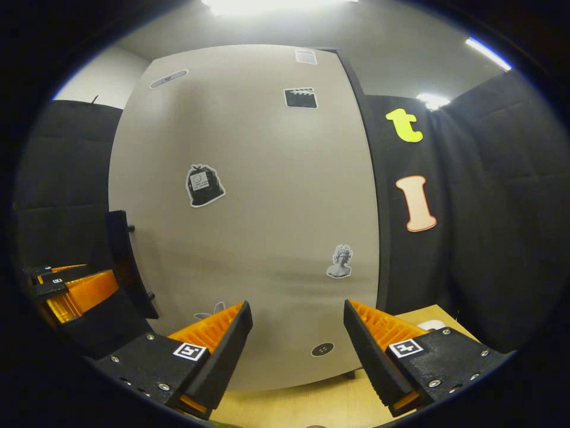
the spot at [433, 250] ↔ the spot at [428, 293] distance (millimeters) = 238
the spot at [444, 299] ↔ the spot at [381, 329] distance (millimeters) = 1000
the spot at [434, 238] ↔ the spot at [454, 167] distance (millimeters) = 442
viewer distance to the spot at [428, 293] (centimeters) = 63.4
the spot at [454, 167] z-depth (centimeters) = 66.1
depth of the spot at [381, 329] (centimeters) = 8.3
